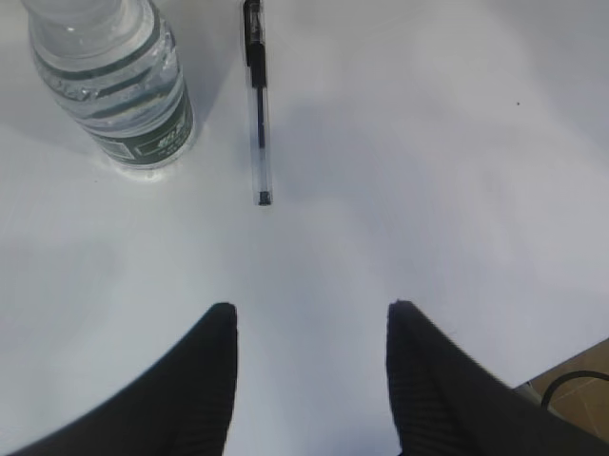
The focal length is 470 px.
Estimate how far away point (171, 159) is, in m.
0.293
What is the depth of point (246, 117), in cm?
32.5
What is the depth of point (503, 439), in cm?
6.4
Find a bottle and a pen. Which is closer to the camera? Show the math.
Bottle: pixel (105, 54), depth ≈ 17.7 cm
Pen: pixel (261, 142), depth ≈ 32.3 cm
Depths: 17.7 < 32.3
Closer: bottle
